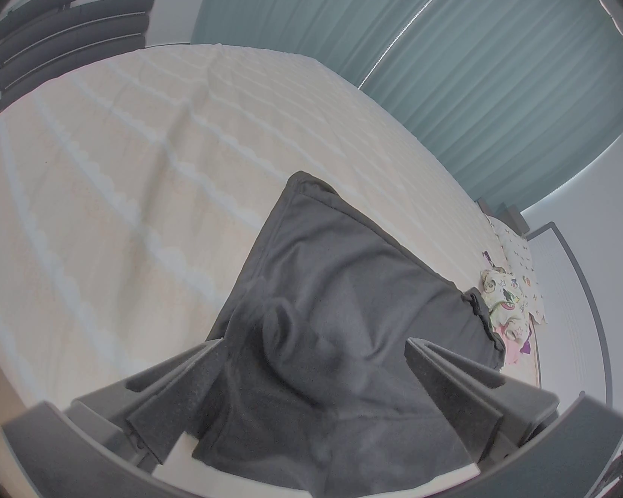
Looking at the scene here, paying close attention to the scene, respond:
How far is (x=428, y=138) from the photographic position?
3.918 feet

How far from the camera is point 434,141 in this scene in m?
1.19

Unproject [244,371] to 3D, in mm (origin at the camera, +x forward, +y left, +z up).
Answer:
(114, 45, -82)

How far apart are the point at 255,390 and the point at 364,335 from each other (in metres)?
0.11

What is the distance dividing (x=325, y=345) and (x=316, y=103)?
52.7cm

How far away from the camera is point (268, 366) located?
12.2cm

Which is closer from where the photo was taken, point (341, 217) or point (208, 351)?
point (208, 351)

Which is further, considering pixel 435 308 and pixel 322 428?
pixel 435 308

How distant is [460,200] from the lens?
0.78 meters

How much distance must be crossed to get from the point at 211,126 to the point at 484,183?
189.6 centimetres

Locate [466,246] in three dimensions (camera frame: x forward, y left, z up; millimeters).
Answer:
(496, -471, 6)

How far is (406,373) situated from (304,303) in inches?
5.61

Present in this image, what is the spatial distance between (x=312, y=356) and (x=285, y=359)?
0.02 metres

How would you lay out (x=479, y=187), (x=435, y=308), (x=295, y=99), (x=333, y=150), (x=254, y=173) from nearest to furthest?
(x=254, y=173) < (x=435, y=308) < (x=333, y=150) < (x=295, y=99) < (x=479, y=187)

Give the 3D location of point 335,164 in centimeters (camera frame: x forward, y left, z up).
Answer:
(30.8, -3.9, 14.1)

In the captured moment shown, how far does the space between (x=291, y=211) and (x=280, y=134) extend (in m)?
0.16

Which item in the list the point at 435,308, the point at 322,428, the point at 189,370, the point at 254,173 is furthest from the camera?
the point at 435,308

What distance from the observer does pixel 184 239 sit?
0.469ft

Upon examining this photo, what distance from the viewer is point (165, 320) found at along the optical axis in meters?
0.11

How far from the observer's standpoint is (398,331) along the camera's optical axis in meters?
0.20

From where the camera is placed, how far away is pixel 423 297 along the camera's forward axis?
246 millimetres

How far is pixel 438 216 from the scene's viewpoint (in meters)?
0.46
